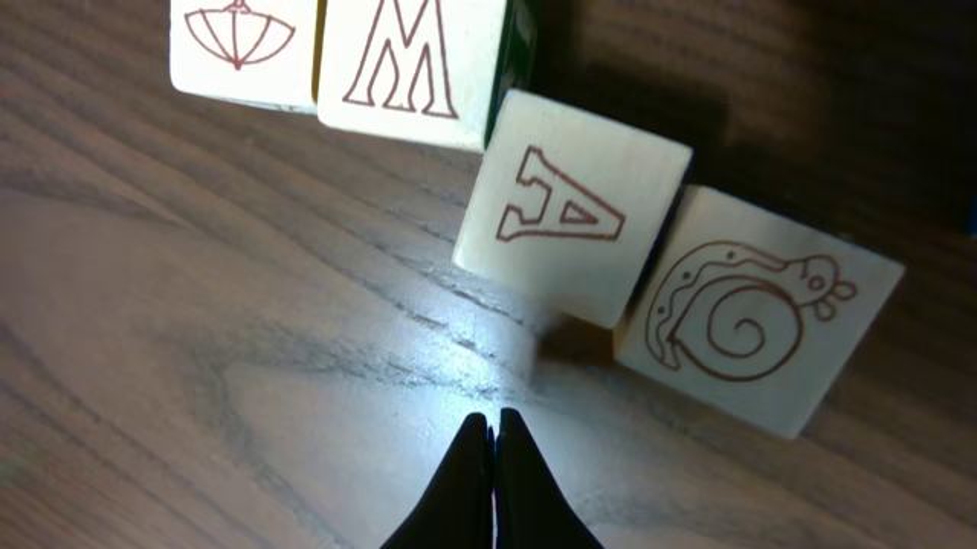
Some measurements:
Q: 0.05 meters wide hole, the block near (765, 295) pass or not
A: yes
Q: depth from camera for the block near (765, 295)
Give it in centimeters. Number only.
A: 7.1
